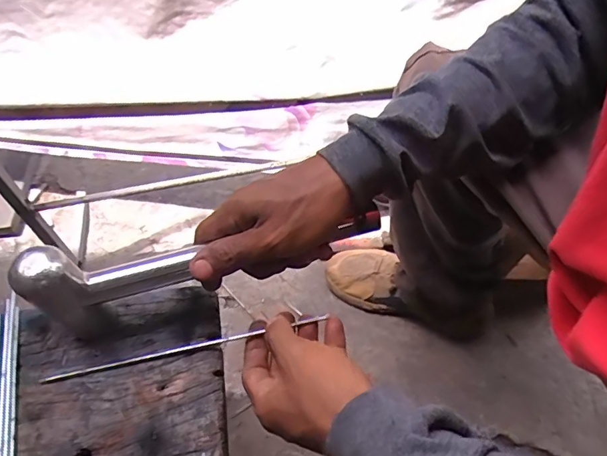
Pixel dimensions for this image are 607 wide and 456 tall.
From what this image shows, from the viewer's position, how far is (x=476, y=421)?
0.71 meters

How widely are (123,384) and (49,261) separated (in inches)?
4.37

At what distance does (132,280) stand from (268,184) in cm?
12.3

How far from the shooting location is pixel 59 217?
35.28 inches

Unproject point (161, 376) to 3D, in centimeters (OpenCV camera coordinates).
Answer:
(-10.9, 11.4, 35.0)

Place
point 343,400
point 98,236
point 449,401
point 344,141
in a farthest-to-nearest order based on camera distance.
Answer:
1. point 98,236
2. point 449,401
3. point 344,141
4. point 343,400

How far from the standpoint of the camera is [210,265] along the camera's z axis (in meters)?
0.33

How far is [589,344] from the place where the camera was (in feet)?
0.83

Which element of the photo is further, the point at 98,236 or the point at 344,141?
the point at 98,236

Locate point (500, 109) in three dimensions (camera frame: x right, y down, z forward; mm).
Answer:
(141, -84, 335)

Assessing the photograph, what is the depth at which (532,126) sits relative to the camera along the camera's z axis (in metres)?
0.34

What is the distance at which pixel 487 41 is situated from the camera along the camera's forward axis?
13.94 inches

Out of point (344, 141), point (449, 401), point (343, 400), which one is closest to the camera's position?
point (343, 400)

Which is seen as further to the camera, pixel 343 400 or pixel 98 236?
pixel 98 236

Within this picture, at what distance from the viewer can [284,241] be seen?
0.31m

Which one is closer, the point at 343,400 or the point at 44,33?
the point at 343,400

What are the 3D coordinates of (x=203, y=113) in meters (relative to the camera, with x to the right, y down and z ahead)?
(-0.172, -0.196, 0.786)

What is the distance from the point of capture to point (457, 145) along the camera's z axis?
0.33 m

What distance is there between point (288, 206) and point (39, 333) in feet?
0.78

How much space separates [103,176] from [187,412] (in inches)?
30.15

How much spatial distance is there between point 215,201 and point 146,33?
1.164ft

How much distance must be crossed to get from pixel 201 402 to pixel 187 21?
649 mm

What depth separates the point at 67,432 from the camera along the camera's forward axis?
1.072 feet
